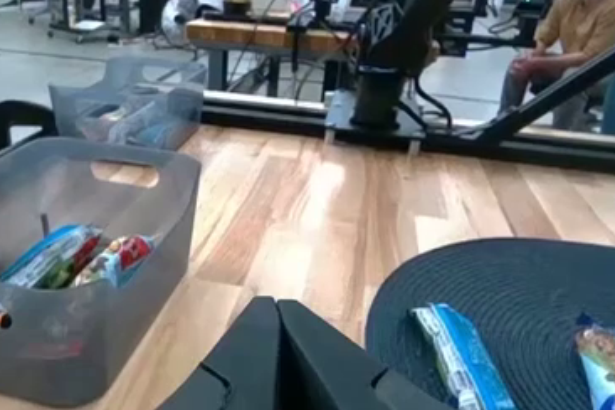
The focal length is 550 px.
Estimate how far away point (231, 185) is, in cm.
58.3
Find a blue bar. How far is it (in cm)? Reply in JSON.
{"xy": [466, 367], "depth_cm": 30.0}
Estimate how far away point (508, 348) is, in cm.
35.3
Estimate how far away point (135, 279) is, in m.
0.314
